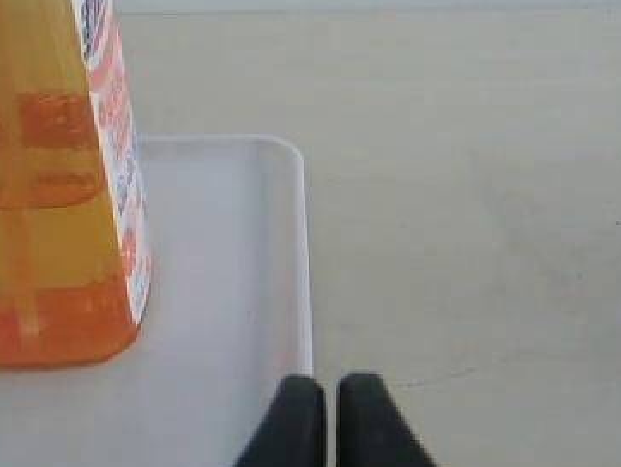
1. farther from camera: the spot at pixel <162, 136> or the spot at pixel <553, 330>?
That would be the spot at pixel <162, 136>.
2. Distance from camera to the spot at pixel <204, 217> minus distance to the spot at pixel <443, 373>: what is it?
Something like 9.1 centimetres.
3. From the spot at pixel <191, 138>, how far is the spot at pixel <162, 136>?
My estimate is 2.1 centimetres.
4. How far does the camera sit from the spot at pixel <491, 299>?
38.4 centimetres from the camera.
5. What distance separates the spot at pixel <52, 371> from the camera?
I'd estimate 35.1 centimetres.
6. How far does the spot at pixel <191, 138> lie from the point of view of this shot?
49.9 centimetres or so.
7. Calculate the distance from the spot at pixel <491, 299> to the spot at pixel <52, 371>.
Somewhere around 19.2 centimetres.
